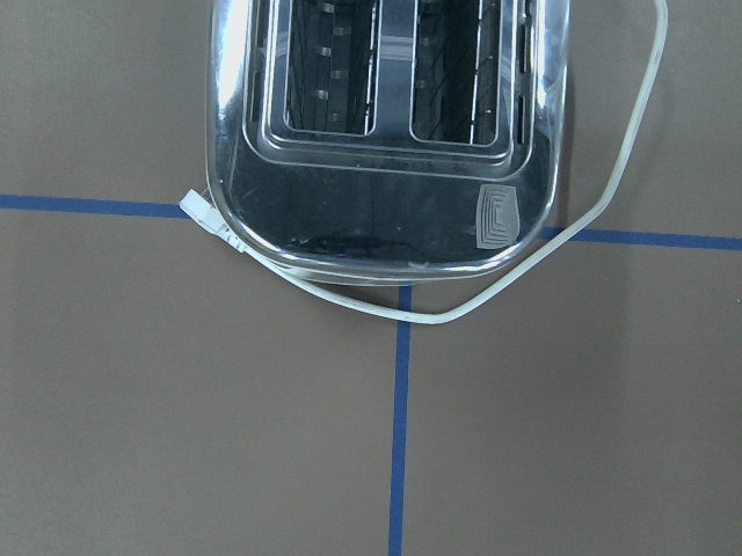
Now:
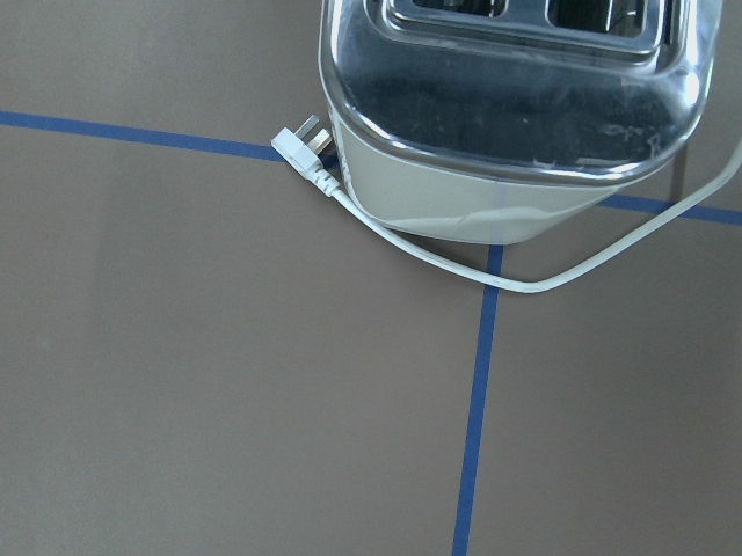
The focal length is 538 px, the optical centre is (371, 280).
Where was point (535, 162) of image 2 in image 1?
[410, 264]
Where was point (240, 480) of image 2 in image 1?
[183, 528]
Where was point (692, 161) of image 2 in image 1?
[574, 191]
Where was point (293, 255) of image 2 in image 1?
[213, 309]
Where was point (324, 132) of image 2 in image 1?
hidden
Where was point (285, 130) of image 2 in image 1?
[192, 192]
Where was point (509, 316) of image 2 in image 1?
[422, 346]
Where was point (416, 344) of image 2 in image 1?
[339, 382]
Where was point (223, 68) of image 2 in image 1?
[123, 129]
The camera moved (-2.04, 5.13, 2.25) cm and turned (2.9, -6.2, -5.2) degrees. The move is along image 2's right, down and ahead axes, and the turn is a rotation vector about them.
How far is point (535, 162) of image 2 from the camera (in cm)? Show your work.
Same point in image 1: (410, 264)
Lens distortion: small
Without the rotation = (410, 264) rotated by (-2.9, 6.2, 5.2) degrees = (469, 298)
Disparity in y = 298 − 162 = 136 px
Pixels from centre = 298 − 280 = 18 px
Depth = (focal length × move down − pixels from centre × move ahead) / disparity = (538 × 5.13 − 18 × 2.25) / 136 = (2759.94 − 40.5) / 136 = 2719.44 / 136 = 20.0 cm
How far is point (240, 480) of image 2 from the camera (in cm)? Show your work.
Same point in image 1: (183, 528)
Lens distortion: small
Without the rotation = (183, 528) rotated by (-2.9, 6.2, 5.2) degrees = (220, 537)
Disparity in y = 537 − 480 = 57 px
Pixels from centre = 537 − 280 = 257 px
Depth = (focal length × move down − pixels from centre × move ahead) / disparity = (538 × 5.13 − 257 × 2.25) / 57 = (2759.94 − 578.25) / 57 = 2181.69 / 57 = 38.3 cm
